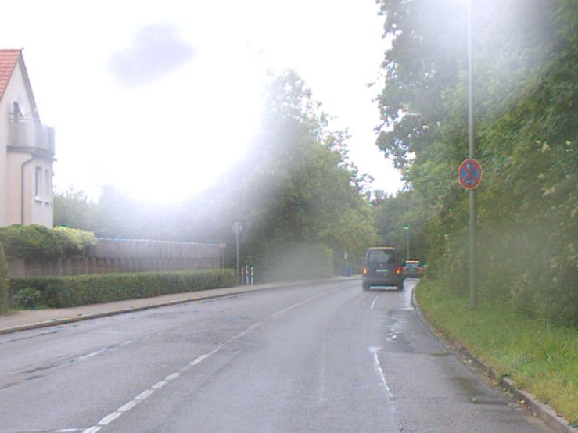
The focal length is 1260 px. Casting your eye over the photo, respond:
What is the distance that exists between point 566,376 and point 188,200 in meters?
63.2

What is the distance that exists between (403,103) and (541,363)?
144 ft

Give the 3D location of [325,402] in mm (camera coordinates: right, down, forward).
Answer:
(373, 1791, 12690)

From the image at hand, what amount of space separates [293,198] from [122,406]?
206 feet

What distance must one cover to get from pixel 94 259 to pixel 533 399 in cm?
3204

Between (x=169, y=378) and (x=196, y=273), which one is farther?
(x=196, y=273)

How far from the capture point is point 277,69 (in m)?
74.3

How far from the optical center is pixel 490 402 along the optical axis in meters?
12.6

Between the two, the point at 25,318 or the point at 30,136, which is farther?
the point at 30,136

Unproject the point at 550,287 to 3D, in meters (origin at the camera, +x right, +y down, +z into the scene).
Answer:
(4.03, 1.04, 19.30)

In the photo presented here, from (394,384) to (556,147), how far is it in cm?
682

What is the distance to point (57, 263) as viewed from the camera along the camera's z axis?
1568 inches

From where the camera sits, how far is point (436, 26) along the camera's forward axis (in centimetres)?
5005

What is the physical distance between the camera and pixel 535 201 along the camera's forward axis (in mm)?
21696

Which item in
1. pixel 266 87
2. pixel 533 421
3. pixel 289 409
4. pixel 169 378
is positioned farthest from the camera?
pixel 266 87

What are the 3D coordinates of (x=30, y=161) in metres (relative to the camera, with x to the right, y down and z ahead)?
(-10.73, -2.18, 53.29)

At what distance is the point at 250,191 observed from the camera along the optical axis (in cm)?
7246

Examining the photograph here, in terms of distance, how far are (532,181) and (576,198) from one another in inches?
48.7

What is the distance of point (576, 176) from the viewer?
59.8 feet

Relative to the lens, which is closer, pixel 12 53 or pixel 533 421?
pixel 533 421

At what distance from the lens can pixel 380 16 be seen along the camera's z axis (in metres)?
54.3

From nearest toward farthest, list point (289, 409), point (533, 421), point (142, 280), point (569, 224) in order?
point (533, 421) → point (289, 409) → point (569, 224) → point (142, 280)

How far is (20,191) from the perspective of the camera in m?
53.2
